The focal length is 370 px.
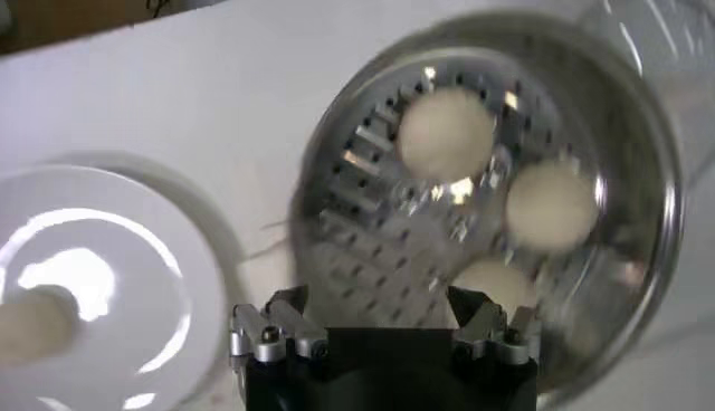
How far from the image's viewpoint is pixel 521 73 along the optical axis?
31.4cm

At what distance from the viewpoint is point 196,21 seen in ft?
1.334

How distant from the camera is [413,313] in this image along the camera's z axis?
0.335 meters

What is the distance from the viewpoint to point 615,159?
0.324 meters

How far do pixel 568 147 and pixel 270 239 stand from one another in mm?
338

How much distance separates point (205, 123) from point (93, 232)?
17.9 centimetres

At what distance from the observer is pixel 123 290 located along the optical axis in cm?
43.3

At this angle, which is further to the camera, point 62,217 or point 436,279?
point 62,217

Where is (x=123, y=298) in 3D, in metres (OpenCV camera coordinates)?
(-0.285, 0.110, 0.434)

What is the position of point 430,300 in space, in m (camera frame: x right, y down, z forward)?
(0.063, 0.086, 0.335)

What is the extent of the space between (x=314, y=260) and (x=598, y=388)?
453 mm

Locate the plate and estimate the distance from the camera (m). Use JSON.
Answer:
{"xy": [112, 236], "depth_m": 0.419}

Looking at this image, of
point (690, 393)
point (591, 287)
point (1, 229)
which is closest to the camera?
point (591, 287)

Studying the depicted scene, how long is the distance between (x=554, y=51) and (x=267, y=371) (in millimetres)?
298

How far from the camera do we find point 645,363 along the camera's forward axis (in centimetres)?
50.9

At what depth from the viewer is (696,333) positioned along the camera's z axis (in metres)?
0.533

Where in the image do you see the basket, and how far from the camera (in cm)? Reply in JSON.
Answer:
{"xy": [626, 123], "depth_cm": 29.4}

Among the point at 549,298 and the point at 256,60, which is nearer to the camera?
the point at 549,298

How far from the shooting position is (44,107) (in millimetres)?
396
